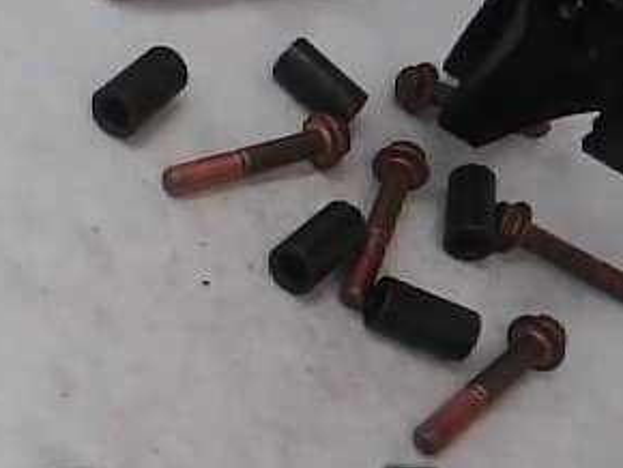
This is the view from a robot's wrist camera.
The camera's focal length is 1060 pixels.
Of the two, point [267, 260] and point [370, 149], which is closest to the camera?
Of point [267, 260] and point [370, 149], the one in front from the camera's view is point [267, 260].

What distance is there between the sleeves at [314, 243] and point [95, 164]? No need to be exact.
The distance from the sleeves at [314, 243] to point [95, 164] is 72 mm.

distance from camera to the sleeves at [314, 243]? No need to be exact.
In this image, the depth of the sleeves at [314, 243] is roughly 326 mm.

